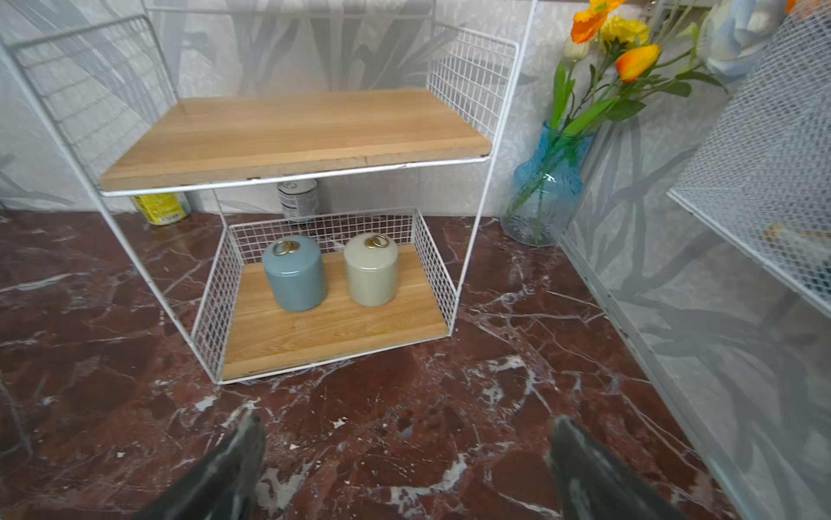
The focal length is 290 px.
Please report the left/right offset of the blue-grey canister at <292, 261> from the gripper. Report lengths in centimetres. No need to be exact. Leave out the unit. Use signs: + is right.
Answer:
-15
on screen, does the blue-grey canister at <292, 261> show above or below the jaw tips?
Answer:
Above
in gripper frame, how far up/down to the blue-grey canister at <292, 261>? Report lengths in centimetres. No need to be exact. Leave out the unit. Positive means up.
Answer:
-8
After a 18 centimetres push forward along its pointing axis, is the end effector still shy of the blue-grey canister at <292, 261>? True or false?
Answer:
True
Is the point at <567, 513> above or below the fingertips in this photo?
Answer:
Below
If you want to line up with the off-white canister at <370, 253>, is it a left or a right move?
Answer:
left
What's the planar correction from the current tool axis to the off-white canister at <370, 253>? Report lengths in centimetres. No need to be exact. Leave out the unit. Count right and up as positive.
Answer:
[-5, -8]
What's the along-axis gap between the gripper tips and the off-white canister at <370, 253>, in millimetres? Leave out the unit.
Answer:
288
